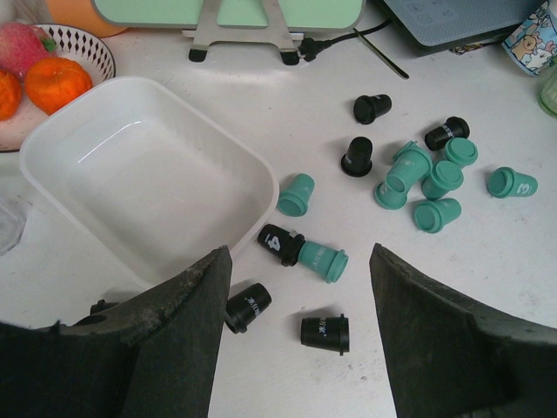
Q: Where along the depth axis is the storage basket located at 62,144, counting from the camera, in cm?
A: 36.6 centimetres.
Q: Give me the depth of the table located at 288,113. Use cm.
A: 44.4 centimetres.
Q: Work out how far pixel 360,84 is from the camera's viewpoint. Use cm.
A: 47.3 centimetres.
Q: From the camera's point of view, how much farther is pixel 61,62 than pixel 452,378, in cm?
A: 31.8 centimetres.
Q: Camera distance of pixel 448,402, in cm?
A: 7.4 centimetres.
